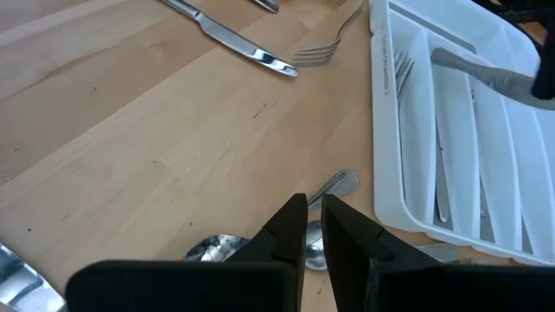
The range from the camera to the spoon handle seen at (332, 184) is 0.253m.
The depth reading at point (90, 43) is 0.221m.
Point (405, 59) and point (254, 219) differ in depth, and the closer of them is point (254, 219).
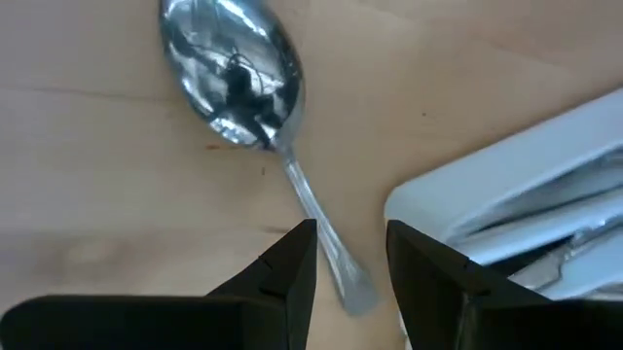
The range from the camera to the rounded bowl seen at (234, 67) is 0.107m.
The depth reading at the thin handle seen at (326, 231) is 0.156m.
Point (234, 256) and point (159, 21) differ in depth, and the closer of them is point (159, 21).
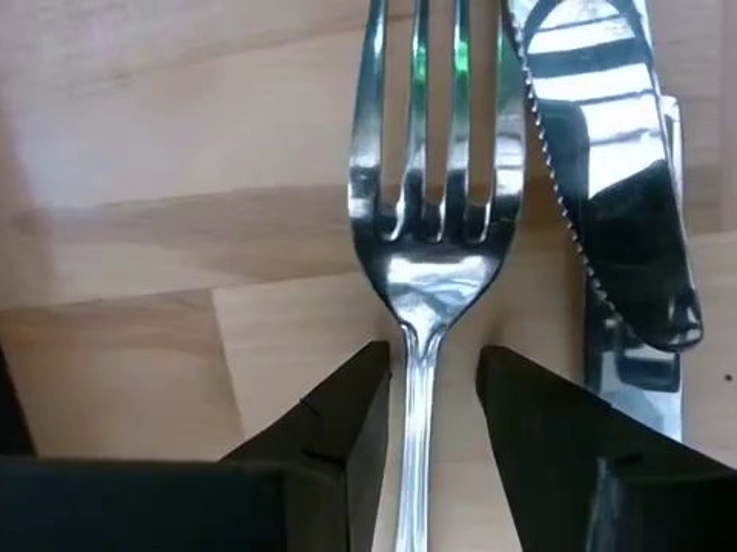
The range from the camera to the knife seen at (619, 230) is 0.086m.
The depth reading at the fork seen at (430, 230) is 0.098m.
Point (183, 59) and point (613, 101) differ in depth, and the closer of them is point (613, 101).
